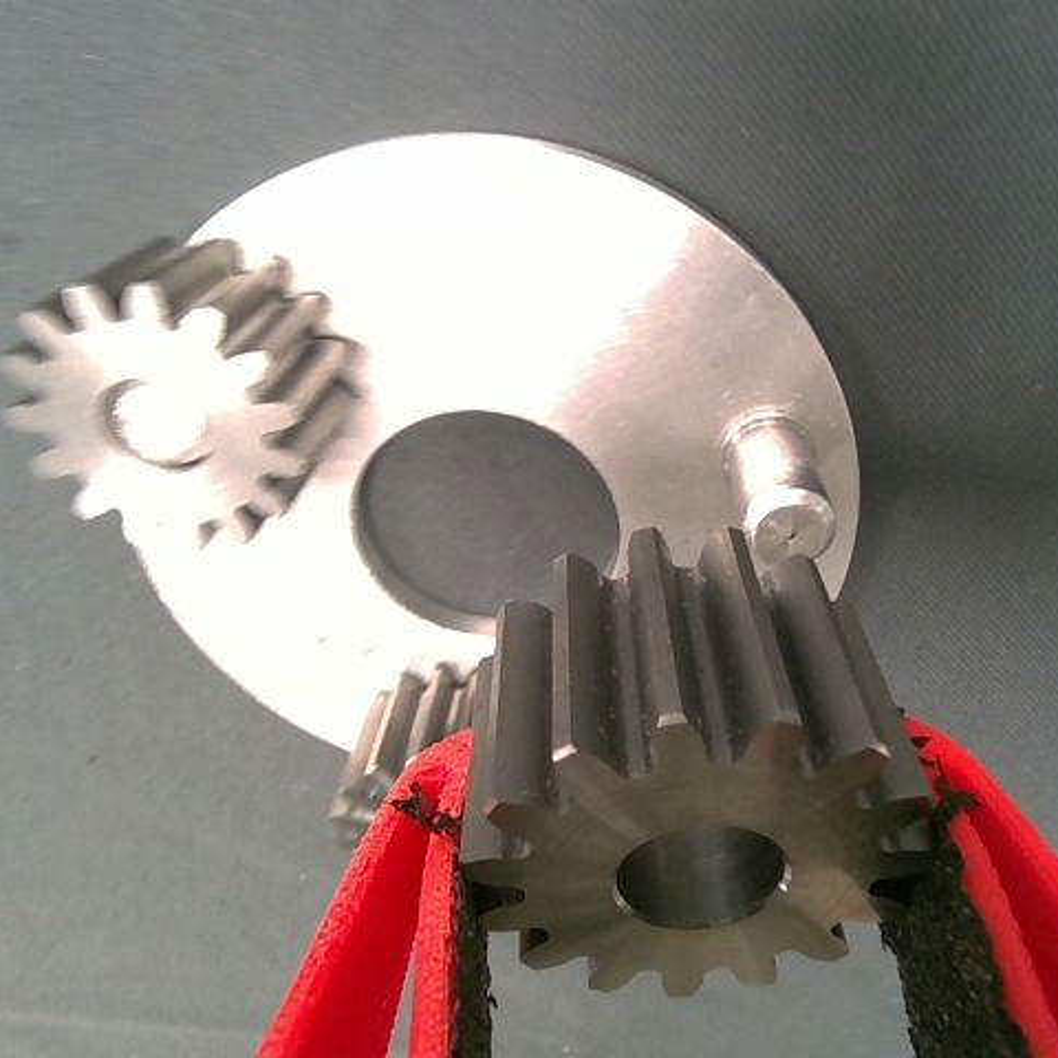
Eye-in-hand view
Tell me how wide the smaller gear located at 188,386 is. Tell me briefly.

Around 0.045m across.

